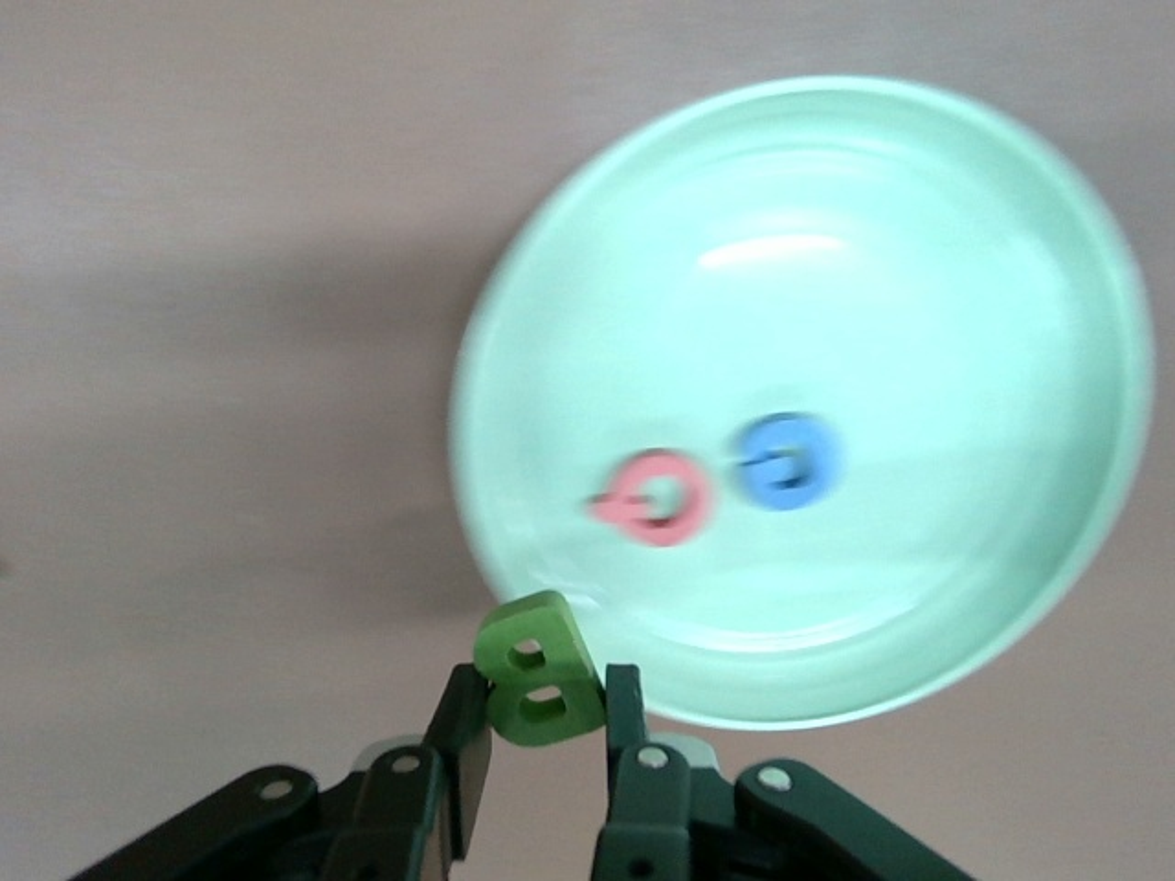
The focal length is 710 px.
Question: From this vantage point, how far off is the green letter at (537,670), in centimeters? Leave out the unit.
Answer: 14.8

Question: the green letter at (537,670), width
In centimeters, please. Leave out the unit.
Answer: 2.2

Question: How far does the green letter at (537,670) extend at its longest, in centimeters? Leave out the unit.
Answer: 3.2

